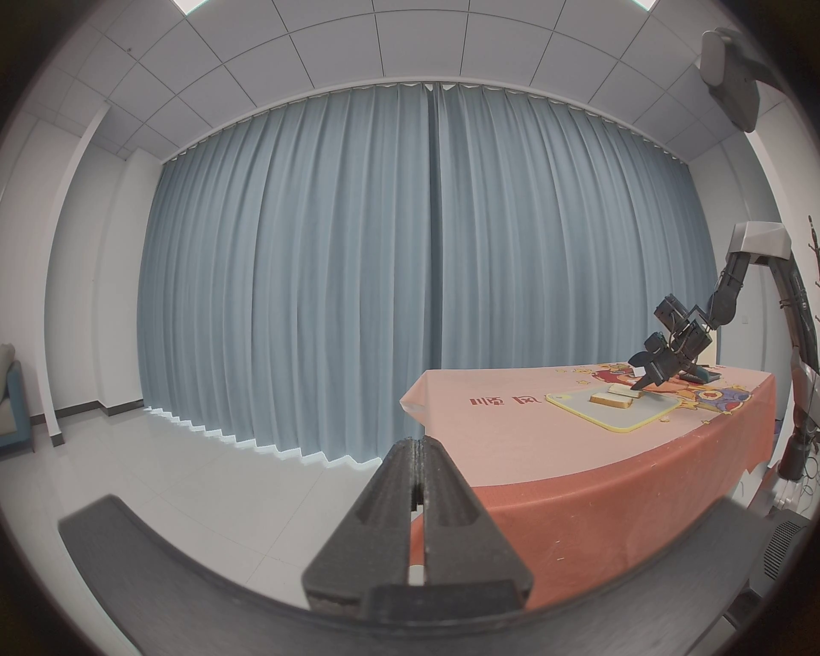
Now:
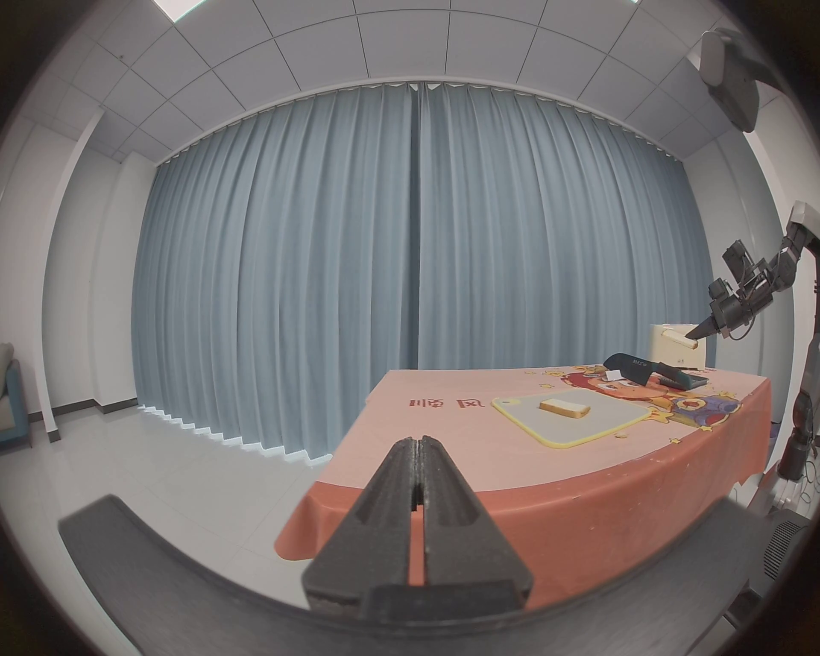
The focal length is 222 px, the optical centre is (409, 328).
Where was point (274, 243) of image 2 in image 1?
[290, 242]
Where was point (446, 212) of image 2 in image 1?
[466, 212]
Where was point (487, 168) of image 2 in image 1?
[505, 169]
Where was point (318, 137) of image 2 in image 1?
[334, 135]
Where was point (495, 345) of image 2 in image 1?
[515, 345]
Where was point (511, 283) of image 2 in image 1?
[530, 284]
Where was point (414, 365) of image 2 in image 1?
[437, 364]
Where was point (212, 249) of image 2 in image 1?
[224, 247]
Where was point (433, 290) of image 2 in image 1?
[456, 290]
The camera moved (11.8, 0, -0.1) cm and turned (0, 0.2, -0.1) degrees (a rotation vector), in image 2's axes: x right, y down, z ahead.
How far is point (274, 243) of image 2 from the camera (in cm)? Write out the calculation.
Same point in image 1: (290, 242)
Lens distortion: too large to triangulate
Estimated depth: about 125.2 cm
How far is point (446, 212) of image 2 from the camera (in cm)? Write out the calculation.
Same point in image 1: (466, 212)
Lens distortion: too large to triangulate
Estimated depth: about 119.0 cm
